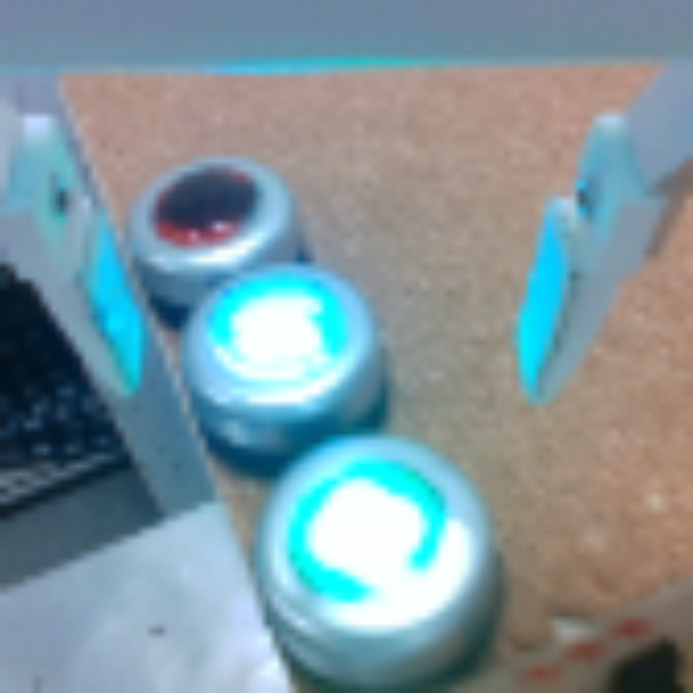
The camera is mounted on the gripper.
**Question:** Need depth of the spot at [251, 243] from the camera. Answer in cm. No need to be exact. Format: JSON
**Answer:** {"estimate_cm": 33}

**Question:** Tell me: the spot at [78, 614] or the spot at [449, 301], which is nearer the camera? Format: JSON
**Answer:** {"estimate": "spot at [449, 301]"}

**Question:** Distance from the spot at [86, 408] to the spot at [556, 548] (cm)? No need to be exact. Format: JSON
**Answer:** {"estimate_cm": 192}

**Question:** What is the true 3D distance from the spot at [342, 606] to the spot at [78, 614] (cm)? No need to be exact. Format: JSON
**Answer:** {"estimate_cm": 61}

**Question:** i need the depth for the spot at [342, 606]
Answer in cm. No need to be exact. Format: JSON
**Answer:** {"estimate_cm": 23}

**Question:** Between the spot at [449, 301] and the spot at [655, 424], what's the distance (cm)? No need to be exact. Format: JSON
**Answer:** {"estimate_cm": 9}

**Question:** Tell me how much more distant the spot at [86, 408] is than the spot at [556, 548]. Answer in cm. No need to be exact. Format: JSON
**Answer:** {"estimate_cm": 179}

